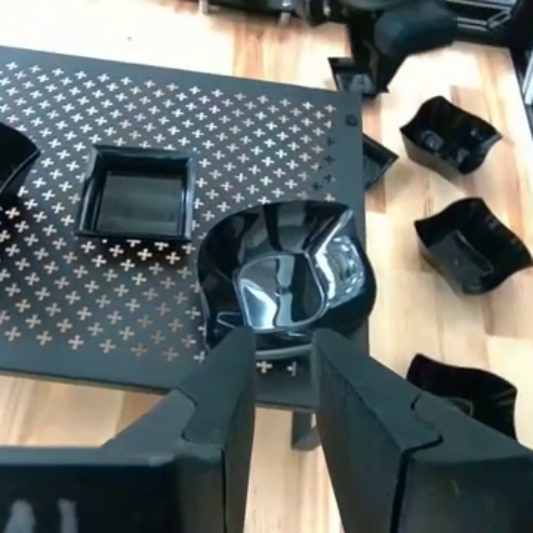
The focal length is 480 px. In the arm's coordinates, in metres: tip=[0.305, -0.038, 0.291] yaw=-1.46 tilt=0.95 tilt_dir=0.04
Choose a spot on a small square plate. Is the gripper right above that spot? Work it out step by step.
Small square plate: pixel (141, 178)
Going straight down, the gripper lands at: (240, 476)
Gap right in the image: about -0.063 m
Gap up in the image: about 0.160 m
Image right, in the arm's axes = (cos(yaw), sin(yaw)) = (cos(-1.46), sin(-1.46)) = (0.111, -0.994)
Image up, in the arm's axes = (-sin(yaw), cos(yaw)) = (0.994, 0.111)
Move = gap right * image right + gap up * image up = -0.063 * (0.111, -0.994) + 0.160 * (0.994, 0.111) = (0.152, 0.080) m
Target = tip + move = (0.305, -0.038) + (0.152, 0.080) = (0.457, 0.042) m
Distance to move = sqrt(0.152^2 + 0.080^2) = 0.172 m
Lined up (within 0.02 m)? 0.172 >= 0.02, so no
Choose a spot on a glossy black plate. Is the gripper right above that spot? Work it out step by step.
Glossy black plate: pixel (285, 271)
Going straight down, the gripper lands at: (240, 476)
Gap right in the image: about 0.020 m
Gap up in the image: about 0.097 m
Image right, in the arm's axes = (cos(yaw), sin(yaw)) = (cos(-1.46), sin(-1.46)) = (0.111, -0.994)
Image up, in the arm's axes = (-sin(yaw), cos(yaw)) = (0.994, 0.111)
Move = gap right * image right + gap up * image up = 0.020 * (0.111, -0.994) + 0.097 * (0.994, 0.111) = (0.099, -0.009) m
Target = tip + move = (0.305, -0.038) + (0.099, -0.009) = (0.404, -0.047) m
Distance to move = sqrt(0.099^2 + (-0.009)^2) = 0.099 m
Lined up (within 0.02 m)? 0.099 >= 0.02, so no
